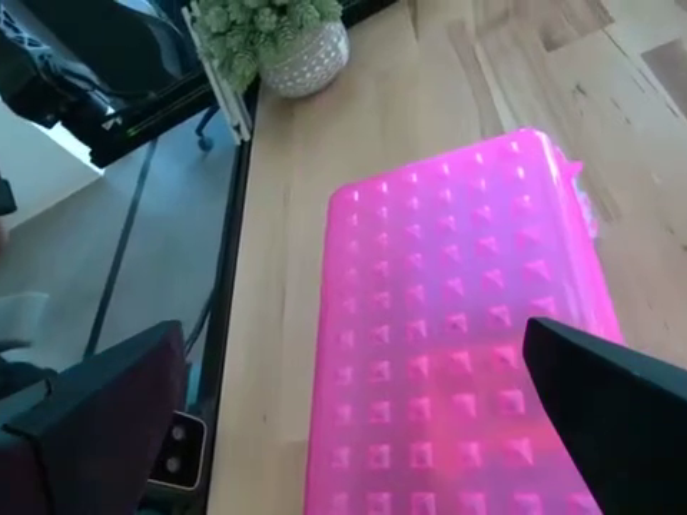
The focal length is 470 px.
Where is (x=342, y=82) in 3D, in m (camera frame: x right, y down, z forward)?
(-0.001, -0.169, 0.450)

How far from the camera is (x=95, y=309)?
225.7cm

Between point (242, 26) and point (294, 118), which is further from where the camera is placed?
point (294, 118)

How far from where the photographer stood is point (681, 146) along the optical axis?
259 mm

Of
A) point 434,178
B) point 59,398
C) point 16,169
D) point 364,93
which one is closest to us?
point 59,398

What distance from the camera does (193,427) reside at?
29.3cm

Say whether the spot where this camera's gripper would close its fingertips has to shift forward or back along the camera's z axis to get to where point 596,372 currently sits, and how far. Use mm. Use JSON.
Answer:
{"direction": "back", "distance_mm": 23}

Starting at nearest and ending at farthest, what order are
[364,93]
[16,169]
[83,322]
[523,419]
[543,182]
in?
[523,419]
[543,182]
[364,93]
[83,322]
[16,169]

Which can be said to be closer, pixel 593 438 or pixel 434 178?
pixel 593 438

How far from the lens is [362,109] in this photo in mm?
413

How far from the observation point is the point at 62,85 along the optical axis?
0.56 meters

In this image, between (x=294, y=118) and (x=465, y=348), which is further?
(x=294, y=118)

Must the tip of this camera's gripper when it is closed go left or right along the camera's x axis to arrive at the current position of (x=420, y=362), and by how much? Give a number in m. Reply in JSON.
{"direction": "right", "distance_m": 0.021}

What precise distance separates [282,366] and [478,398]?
0.19 m

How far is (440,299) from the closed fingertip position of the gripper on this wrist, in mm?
56

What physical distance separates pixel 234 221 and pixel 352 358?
0.28 m

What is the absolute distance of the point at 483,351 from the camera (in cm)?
14.3

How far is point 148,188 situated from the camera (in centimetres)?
265.0

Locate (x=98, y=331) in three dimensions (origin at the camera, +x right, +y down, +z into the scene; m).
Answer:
(-1.174, 0.352, 2.144)

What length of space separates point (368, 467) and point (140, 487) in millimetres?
79

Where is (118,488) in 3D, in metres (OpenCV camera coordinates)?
(-0.039, 0.040, 0.077)

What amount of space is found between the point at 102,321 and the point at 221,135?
1997 mm

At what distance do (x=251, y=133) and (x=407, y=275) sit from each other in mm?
369

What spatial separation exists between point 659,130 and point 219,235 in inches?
13.25

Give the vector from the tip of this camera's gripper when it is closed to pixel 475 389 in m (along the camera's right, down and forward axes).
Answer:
(0.035, 0.020, 0.029)

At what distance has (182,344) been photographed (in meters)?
0.11

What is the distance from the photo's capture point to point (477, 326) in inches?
5.80
